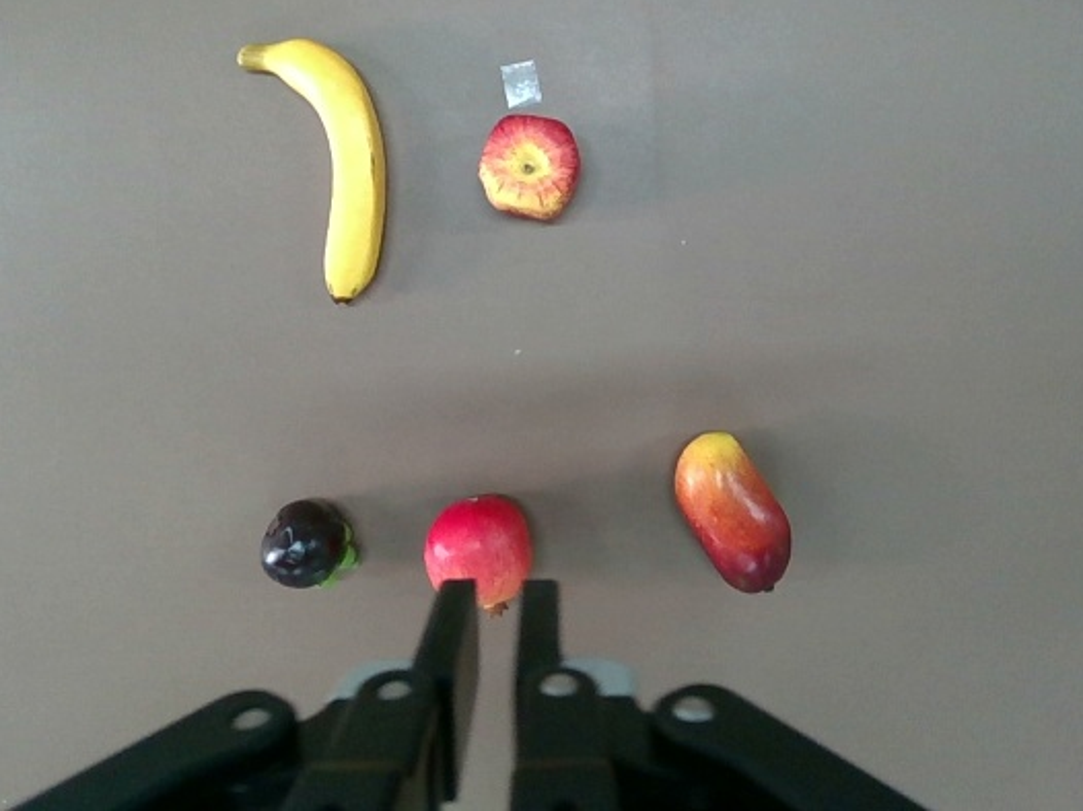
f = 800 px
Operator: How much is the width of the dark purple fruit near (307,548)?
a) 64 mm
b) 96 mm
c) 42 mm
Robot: a
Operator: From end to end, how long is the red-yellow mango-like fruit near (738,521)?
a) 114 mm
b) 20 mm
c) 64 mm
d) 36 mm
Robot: a
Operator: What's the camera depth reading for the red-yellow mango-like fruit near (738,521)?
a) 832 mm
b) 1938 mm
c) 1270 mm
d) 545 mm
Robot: d
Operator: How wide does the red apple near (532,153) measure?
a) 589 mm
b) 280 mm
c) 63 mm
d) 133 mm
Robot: c
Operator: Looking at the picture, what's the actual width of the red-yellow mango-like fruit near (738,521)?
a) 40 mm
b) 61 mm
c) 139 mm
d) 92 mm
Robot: b
